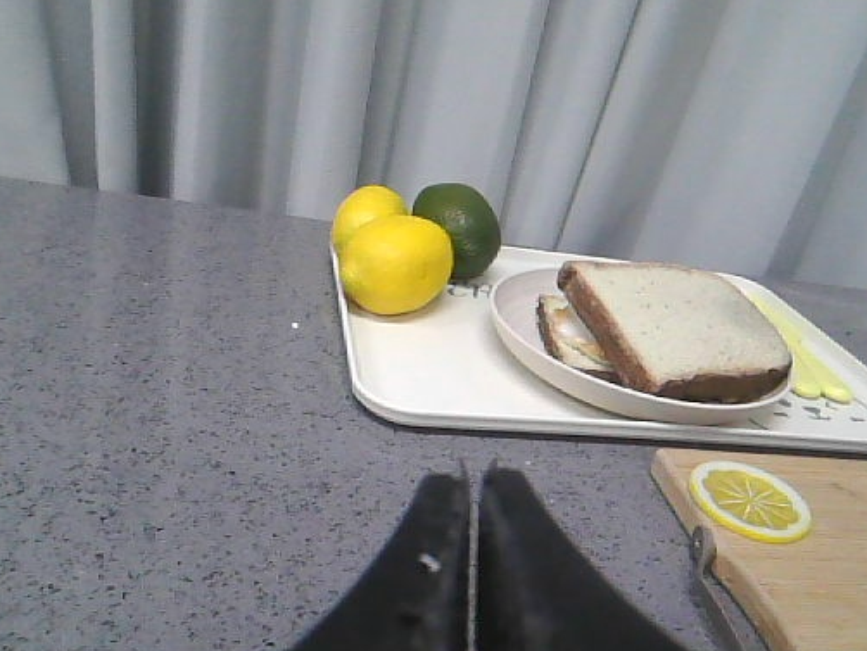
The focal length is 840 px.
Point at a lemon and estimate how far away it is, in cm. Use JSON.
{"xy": [398, 256], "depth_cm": 53.2}
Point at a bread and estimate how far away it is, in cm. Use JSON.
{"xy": [679, 332], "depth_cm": 51.4}
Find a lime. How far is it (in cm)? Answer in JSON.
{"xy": [456, 208], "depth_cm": 61.0}
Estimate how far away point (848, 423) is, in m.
0.553
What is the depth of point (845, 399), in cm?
57.5
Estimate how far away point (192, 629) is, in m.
0.298
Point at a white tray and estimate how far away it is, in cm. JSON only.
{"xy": [432, 366], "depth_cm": 51.0}
